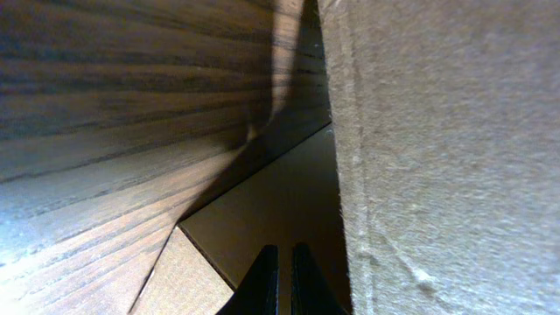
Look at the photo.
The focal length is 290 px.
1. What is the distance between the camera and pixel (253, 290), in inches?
Around 2.5 inches
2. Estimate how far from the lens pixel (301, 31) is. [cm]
Around 6.8 centimetres
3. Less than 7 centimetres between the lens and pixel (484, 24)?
Yes
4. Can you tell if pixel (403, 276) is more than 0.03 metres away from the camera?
Yes
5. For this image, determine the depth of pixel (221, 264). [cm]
Around 10.9 centimetres
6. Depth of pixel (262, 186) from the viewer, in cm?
Around 14.4 centimetres
